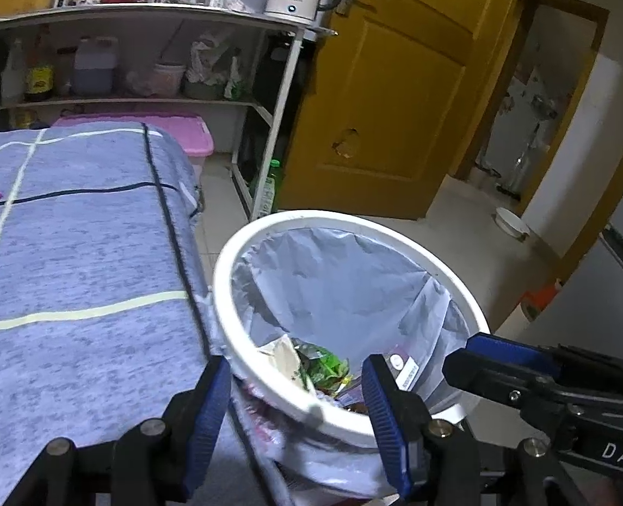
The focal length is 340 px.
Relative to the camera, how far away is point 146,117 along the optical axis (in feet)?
3.22

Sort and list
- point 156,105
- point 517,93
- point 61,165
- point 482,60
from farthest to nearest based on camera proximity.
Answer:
1. point 517,93
2. point 482,60
3. point 156,105
4. point 61,165

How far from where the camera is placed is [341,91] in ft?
3.59

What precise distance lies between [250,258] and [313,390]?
0.13 m

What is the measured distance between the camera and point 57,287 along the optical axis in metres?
0.17

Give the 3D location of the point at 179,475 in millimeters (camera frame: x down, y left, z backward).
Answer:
(49, 29, -59)

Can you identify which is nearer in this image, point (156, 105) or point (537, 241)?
point (156, 105)

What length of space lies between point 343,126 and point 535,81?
2.66 metres

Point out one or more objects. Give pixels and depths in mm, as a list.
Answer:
- yellow door (387, 86): 1138 mm

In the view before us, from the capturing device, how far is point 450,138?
140.0 centimetres

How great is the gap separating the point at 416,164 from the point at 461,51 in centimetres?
56.6

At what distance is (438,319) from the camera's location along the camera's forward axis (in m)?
0.32

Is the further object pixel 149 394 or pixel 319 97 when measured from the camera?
pixel 319 97

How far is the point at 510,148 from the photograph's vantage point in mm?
2793

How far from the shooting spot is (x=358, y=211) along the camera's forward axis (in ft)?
4.85

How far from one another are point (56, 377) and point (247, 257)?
0.18m

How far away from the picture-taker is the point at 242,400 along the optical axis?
17.4 cm

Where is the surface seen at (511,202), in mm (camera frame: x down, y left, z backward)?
(-523, -1971, -2858)
